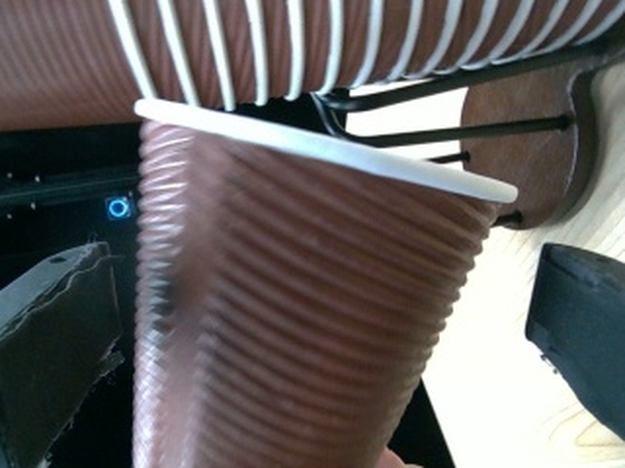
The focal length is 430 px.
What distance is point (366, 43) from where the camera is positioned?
6.06 inches

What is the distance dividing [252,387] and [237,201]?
3.2 centimetres

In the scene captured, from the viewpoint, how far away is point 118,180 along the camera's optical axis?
1397 mm

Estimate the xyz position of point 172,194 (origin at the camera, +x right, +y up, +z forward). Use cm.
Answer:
(-2.2, 0.6, 6.6)

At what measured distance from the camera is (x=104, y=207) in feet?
4.627

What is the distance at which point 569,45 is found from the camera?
0.186m

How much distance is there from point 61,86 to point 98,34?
0.082 feet

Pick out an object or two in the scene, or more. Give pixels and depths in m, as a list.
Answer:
- cup (293,322): 0.067 m

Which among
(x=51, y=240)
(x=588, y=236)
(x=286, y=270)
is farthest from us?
(x=51, y=240)

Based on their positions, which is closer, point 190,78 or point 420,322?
point 420,322

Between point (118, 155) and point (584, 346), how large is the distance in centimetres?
156.6

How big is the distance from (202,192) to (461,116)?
283 mm

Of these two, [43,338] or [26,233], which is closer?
[43,338]

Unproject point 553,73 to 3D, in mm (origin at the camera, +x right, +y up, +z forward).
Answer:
(119, 80, 218)

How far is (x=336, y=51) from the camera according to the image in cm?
15.2

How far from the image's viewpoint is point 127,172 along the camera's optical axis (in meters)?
1.427

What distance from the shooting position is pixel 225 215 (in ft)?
0.204

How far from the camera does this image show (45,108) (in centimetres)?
14.8
